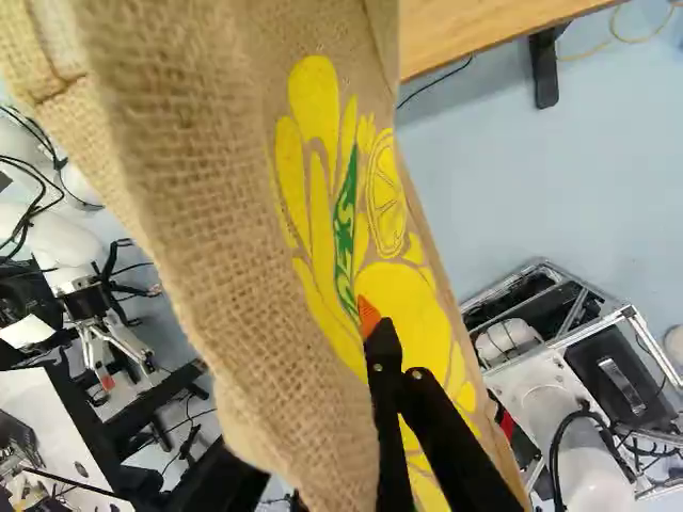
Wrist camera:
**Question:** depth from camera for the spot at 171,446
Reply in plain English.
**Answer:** Judging by eye, the spot at 171,446 is 218.6 centimetres from the camera.

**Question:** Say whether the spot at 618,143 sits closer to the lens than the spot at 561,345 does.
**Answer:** no

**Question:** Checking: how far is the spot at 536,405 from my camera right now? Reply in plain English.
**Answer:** The camera's distance to the spot at 536,405 comes out to 60.8 centimetres.

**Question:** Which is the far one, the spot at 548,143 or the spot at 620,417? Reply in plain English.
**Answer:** Between the spot at 548,143 and the spot at 620,417, the one lying at greater depth is the spot at 548,143.

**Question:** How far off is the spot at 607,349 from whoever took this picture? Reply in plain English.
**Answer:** The spot at 607,349 has a depth from the camera of 60.8 centimetres.

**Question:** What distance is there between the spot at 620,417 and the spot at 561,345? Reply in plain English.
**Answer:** The distance of the spot at 620,417 from the spot at 561,345 is about 24.5 centimetres.

